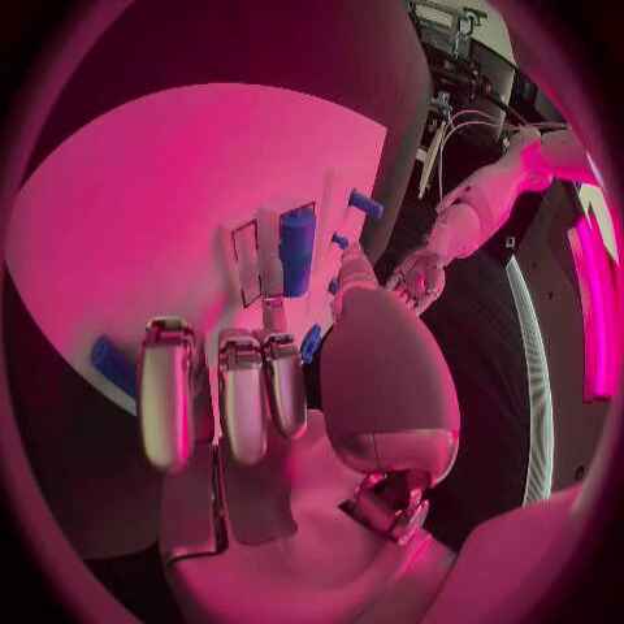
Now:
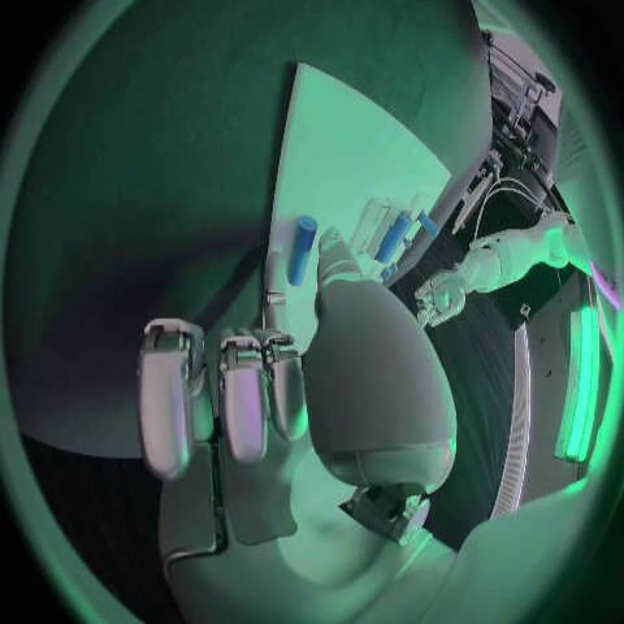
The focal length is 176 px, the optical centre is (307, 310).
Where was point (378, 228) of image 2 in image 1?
[257, 260]
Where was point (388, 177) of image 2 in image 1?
[232, 179]
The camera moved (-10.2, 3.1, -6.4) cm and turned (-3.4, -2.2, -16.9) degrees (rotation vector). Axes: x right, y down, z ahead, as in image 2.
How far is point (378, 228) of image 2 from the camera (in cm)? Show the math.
Match in image 1: (257, 260)
Lens distortion: too large to triangulate
Depth by eye ≈ 18.4 cm
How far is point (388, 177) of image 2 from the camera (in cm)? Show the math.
Match in image 1: (232, 179)
Lens distortion: too large to triangulate
Depth by eye ≈ 14.9 cm
